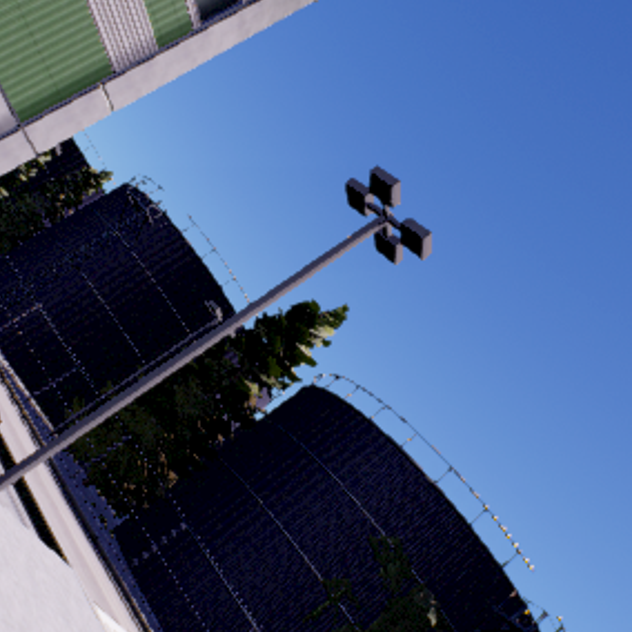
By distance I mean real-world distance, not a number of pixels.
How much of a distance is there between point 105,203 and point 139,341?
10453mm

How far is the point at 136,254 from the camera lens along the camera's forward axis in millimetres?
41533

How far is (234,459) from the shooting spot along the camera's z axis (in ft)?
113

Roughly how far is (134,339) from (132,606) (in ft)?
61.8

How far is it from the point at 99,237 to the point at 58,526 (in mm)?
24058

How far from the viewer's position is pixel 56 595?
13.9 meters

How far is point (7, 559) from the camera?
1200 cm

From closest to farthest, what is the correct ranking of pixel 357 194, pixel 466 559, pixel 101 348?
pixel 357 194
pixel 466 559
pixel 101 348

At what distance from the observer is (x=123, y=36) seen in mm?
18641

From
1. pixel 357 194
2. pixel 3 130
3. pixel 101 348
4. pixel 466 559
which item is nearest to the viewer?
pixel 357 194

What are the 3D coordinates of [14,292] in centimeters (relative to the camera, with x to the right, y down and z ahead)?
(-1757, -141, 3983)

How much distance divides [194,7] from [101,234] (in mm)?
25174

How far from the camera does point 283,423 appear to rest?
116 feet

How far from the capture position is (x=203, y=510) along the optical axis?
105ft

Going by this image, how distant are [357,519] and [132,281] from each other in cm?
1937

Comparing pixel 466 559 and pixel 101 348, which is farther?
pixel 101 348

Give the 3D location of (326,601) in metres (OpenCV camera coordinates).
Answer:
(0.22, 11.12, 28.78)

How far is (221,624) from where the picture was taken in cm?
2835

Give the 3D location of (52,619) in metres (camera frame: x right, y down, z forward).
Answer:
(-4.64, 5.25, 12.38)

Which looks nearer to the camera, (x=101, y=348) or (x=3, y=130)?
(x=3, y=130)

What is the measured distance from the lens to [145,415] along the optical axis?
36.4 m

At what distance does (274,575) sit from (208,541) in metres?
3.34
